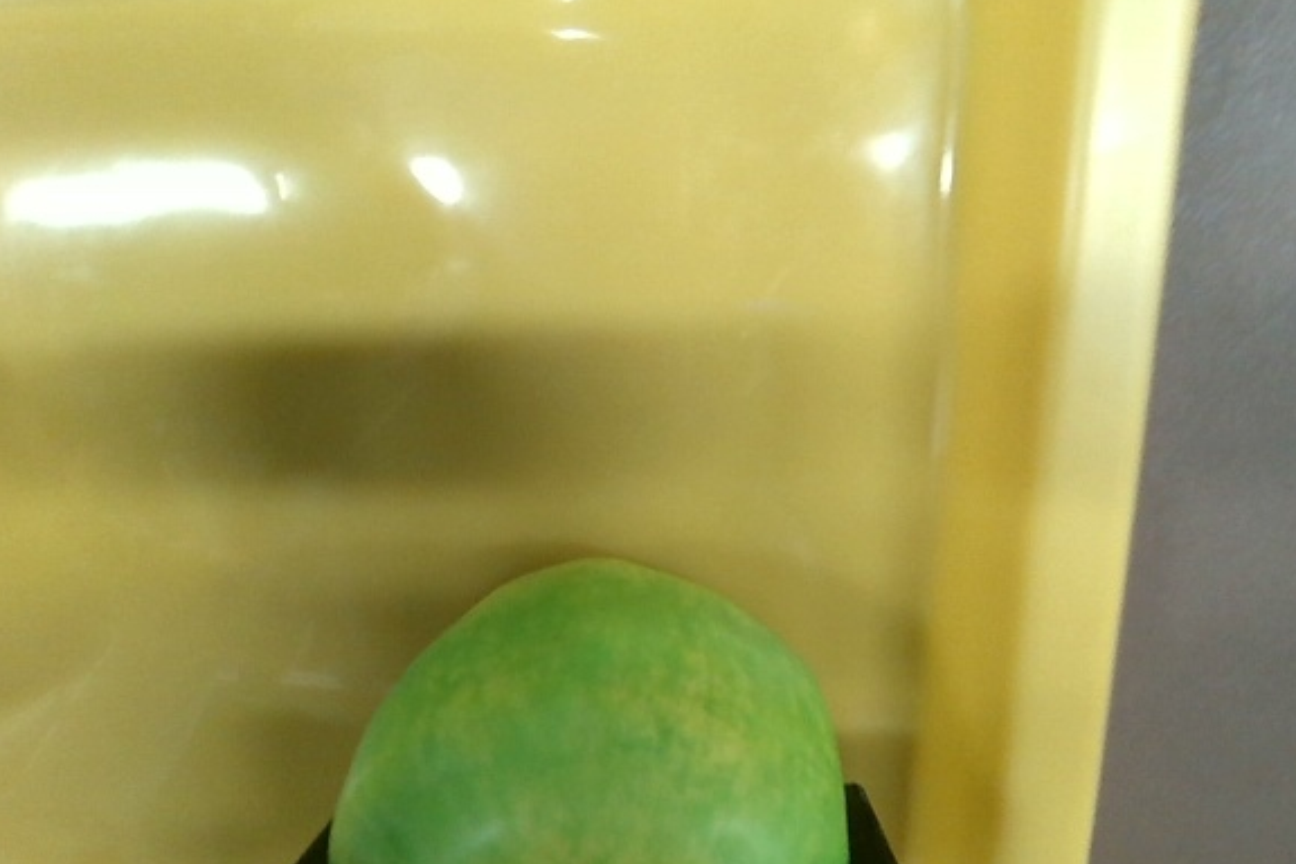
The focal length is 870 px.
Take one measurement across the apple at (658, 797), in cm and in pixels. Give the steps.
Actual span ≈ 6.8 cm
Edges: (340, 797), (844, 797)
Apparent span = 844 - 340 = 504 px
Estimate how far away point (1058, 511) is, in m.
0.120
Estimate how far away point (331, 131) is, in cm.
14.9
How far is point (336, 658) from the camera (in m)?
0.177
